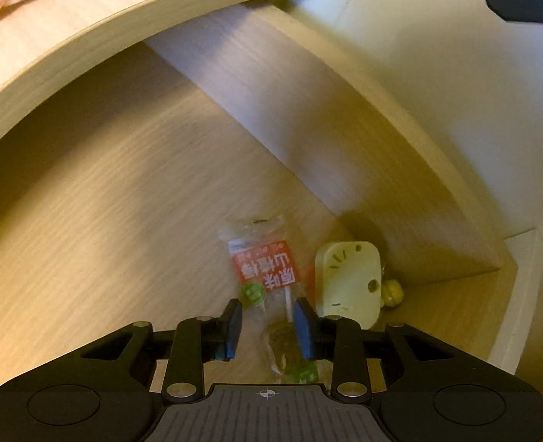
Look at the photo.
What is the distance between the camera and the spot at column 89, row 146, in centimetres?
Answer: 17.5
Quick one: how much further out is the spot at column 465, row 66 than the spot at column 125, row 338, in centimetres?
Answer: 4.7
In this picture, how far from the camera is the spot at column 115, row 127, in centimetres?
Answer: 18.4
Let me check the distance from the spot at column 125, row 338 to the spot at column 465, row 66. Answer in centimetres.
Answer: 21.6
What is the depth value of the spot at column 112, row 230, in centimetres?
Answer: 16.5
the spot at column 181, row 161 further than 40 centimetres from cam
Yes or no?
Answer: no
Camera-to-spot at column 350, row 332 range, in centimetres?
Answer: 8.9
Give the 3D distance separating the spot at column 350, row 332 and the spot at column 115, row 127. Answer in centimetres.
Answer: 20.2
